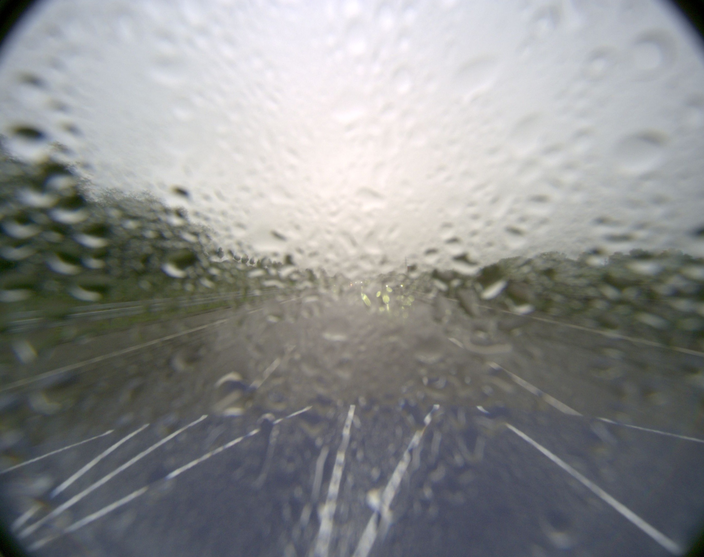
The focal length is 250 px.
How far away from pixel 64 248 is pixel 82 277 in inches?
314

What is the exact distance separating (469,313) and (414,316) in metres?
2.51

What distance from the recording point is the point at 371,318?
32.9ft

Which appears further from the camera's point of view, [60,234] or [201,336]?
[60,234]

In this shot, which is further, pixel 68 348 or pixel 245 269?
pixel 245 269

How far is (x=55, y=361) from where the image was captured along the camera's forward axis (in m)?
5.71

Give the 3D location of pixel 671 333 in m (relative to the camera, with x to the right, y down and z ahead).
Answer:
(7.31, 1.20, 5.69)

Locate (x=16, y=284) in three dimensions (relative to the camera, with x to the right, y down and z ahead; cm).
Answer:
(-2374, 25, 1744)

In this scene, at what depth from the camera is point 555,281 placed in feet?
35.9

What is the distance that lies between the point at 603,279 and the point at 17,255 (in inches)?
1216

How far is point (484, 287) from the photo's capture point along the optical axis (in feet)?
49.7

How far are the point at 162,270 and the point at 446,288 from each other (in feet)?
111

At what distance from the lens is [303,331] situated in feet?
26.4

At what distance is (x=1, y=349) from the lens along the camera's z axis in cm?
640

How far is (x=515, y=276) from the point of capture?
1208cm

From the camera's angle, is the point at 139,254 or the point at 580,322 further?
the point at 139,254

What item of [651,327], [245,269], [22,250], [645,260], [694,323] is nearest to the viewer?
[694,323]

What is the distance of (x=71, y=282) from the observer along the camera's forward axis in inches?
802

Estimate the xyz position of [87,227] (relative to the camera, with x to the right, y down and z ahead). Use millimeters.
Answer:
(-19861, -3987, 18484)

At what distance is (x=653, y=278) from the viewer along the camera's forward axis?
7821mm

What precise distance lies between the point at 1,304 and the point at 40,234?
14.0m

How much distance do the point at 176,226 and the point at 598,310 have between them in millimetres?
37185

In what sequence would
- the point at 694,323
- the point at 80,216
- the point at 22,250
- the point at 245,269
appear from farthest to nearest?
the point at 245,269 → the point at 80,216 → the point at 22,250 → the point at 694,323
